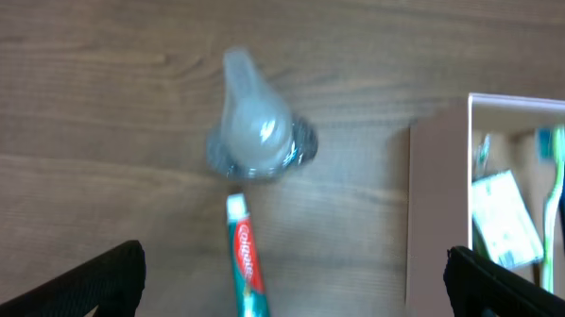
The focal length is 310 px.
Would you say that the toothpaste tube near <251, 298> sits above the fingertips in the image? No
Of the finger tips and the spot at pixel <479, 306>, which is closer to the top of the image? The finger tips
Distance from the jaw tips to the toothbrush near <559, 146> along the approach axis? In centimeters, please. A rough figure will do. 18 centimeters
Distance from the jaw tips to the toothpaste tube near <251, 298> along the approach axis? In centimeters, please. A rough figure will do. 12 centimeters
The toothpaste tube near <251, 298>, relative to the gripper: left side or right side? Left
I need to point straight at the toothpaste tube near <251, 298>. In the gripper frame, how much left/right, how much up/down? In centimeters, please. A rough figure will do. 4 centimeters left, then 18 centimeters down
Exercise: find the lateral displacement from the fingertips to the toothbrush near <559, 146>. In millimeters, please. 243 millimeters right
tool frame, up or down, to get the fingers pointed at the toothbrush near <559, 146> Down
